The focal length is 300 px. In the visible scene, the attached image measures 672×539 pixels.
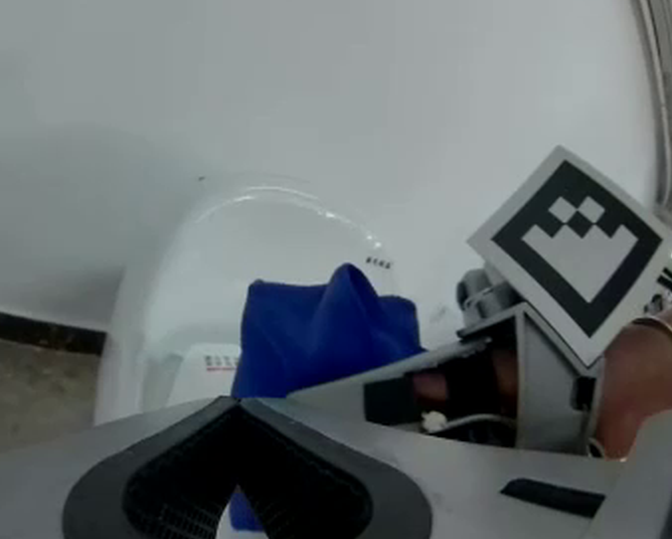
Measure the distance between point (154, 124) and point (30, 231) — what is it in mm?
346

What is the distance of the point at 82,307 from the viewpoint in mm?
523

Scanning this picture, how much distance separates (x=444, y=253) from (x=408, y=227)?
23.3cm

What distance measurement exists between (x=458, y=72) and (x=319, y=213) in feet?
2.23

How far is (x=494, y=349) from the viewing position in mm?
126

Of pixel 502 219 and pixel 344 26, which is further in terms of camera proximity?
pixel 344 26

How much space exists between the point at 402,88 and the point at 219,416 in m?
0.78

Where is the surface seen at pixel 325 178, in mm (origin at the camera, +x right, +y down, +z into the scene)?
(-19, -211, 690)

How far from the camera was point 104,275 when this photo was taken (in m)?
0.52

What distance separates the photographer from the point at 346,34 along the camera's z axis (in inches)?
21.39

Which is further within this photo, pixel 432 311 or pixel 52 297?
pixel 432 311

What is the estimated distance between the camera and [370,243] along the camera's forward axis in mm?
447

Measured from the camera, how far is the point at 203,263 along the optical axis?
278 millimetres

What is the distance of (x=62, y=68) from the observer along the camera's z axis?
299 millimetres

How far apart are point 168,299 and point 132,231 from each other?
15.11 inches

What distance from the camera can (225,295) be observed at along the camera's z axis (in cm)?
31.0

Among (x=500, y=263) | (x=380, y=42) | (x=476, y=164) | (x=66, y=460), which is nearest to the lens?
(x=66, y=460)

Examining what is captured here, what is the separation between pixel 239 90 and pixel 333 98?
0.21 meters

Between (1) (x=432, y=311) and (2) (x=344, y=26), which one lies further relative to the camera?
(1) (x=432, y=311)

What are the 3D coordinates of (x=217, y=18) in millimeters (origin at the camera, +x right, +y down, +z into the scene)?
(-175, -450, 405)

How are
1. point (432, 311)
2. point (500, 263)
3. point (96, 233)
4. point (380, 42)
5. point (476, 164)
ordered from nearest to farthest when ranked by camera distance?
1. point (500, 263)
2. point (96, 233)
3. point (380, 42)
4. point (476, 164)
5. point (432, 311)

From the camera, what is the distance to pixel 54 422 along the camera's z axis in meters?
0.41

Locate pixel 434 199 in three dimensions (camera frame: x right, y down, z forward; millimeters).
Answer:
(296, -200, 913)
